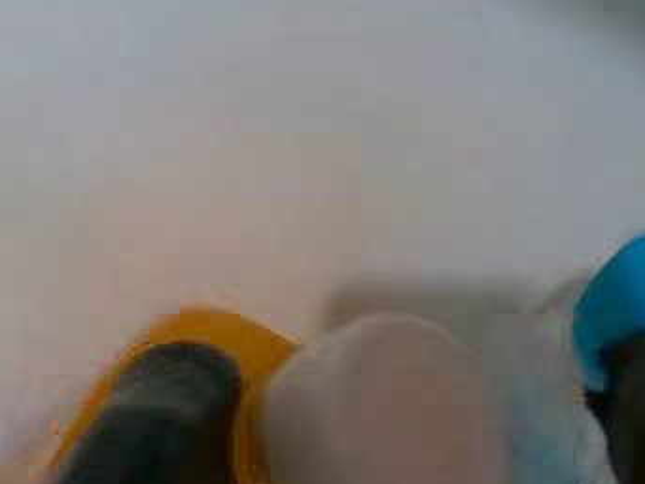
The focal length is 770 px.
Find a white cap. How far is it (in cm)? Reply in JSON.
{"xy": [381, 424], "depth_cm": 7.9}
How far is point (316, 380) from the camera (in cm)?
8.1
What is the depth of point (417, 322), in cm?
8.6
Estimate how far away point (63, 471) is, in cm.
6.9
